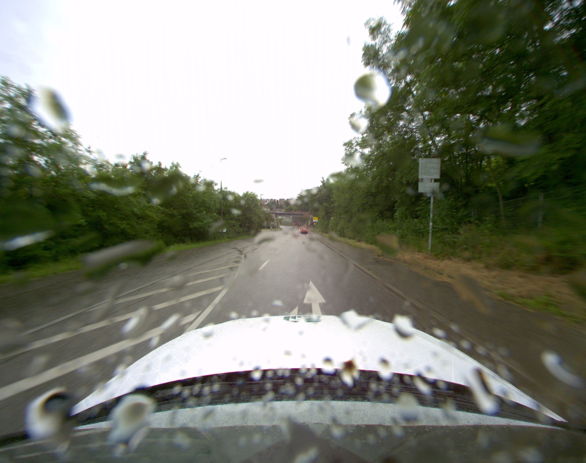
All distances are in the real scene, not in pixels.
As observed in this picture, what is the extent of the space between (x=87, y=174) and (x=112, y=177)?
3.40 meters

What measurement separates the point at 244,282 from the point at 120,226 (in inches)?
410

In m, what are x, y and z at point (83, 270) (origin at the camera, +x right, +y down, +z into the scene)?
(-7.94, 1.47, 8.97)

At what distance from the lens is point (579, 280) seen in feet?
13.6

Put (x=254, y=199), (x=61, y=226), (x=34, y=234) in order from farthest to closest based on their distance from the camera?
(x=254, y=199) → (x=61, y=226) → (x=34, y=234)

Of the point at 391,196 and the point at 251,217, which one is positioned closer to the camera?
the point at 391,196

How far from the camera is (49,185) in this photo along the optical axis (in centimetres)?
1191

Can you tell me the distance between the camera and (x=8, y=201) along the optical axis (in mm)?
9654

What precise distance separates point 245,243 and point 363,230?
1160 centimetres

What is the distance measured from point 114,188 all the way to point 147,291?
10.9 m

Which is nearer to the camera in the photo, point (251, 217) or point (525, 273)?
point (525, 273)

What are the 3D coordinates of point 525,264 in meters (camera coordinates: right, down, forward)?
(5.66, 0.78, 5.48)

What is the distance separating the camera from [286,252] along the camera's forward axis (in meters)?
13.9

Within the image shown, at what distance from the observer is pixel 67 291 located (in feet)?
19.5

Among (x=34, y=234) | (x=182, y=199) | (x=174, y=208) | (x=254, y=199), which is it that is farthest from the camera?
(x=254, y=199)

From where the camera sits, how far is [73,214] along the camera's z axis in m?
10.3

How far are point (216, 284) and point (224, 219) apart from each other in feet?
87.9

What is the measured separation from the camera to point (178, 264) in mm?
10124

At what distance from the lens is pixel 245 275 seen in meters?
7.41

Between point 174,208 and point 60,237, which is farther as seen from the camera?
point 174,208

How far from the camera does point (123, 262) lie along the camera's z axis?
11.1 m

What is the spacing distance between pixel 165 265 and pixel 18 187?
6.17 m

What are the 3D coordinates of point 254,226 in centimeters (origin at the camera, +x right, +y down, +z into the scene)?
(-801, -98, 4809)
